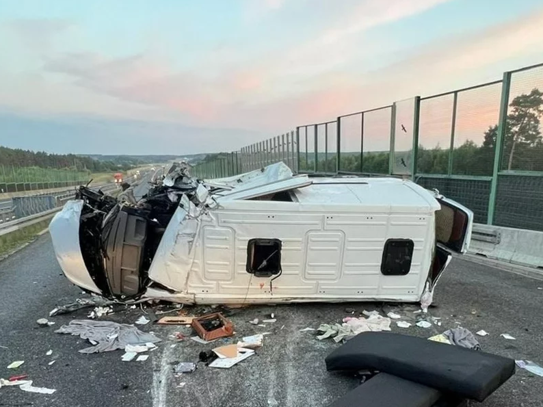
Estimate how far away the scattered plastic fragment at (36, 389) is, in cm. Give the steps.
Opposite edges: (18, 381), (55, 392)
Actual span ≈ 31.2 cm
Span in the image = sqrt((55 - 18)^2 + (392 - 381)^2) = 39 px
Focal length ≈ 360 px
Distance = focal length * actual span / span in the image = 360 * 31.2 / 39 = 288.0 cm
